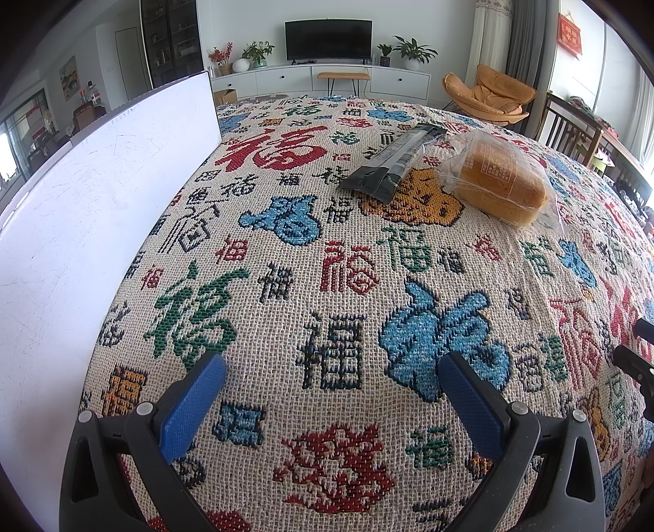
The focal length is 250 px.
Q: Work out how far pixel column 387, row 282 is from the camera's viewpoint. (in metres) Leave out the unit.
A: 0.138
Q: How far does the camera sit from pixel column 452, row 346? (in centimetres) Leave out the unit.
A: 11.5
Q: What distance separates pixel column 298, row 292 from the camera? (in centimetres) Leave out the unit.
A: 13.3
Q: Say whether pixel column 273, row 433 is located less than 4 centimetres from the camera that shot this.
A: No
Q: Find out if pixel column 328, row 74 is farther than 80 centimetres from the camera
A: Yes
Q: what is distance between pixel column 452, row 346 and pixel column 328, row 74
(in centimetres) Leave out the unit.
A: 261.1
